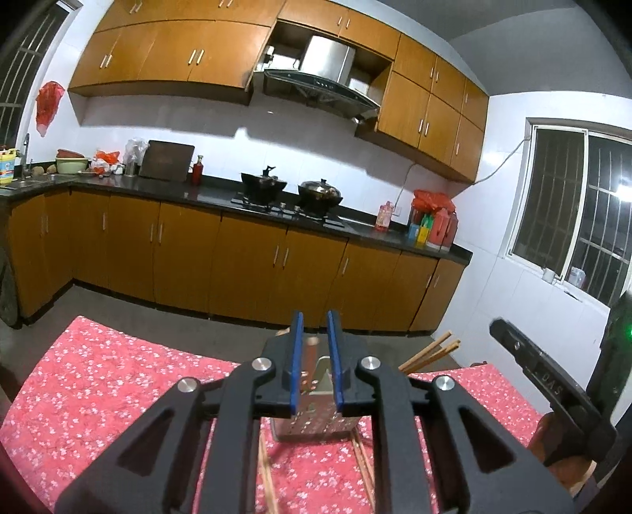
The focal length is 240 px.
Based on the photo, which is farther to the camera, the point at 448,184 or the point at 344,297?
the point at 448,184

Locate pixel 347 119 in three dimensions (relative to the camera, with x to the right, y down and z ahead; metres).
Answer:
(0.269, -1.138, 1.757)

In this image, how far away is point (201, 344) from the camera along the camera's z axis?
1.235m

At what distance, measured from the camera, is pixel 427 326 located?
6.391ft

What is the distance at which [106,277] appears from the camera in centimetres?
117.5

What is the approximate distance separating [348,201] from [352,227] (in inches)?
16.95

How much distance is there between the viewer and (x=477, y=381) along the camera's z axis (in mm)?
544

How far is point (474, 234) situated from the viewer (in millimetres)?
1790

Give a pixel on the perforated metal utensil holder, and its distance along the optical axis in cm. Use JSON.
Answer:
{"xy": [314, 425], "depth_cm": 29.4}

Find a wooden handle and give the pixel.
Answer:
[311,366]

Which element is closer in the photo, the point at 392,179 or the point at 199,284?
the point at 199,284

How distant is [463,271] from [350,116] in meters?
1.613

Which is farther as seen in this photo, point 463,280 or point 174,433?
point 463,280

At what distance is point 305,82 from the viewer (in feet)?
4.006

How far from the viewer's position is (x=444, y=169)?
1848 mm

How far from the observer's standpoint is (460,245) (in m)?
1.931

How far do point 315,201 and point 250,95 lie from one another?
94.4cm

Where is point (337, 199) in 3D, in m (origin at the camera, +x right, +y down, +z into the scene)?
(0.149, -0.397, 1.601)

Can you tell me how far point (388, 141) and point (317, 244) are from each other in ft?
3.343
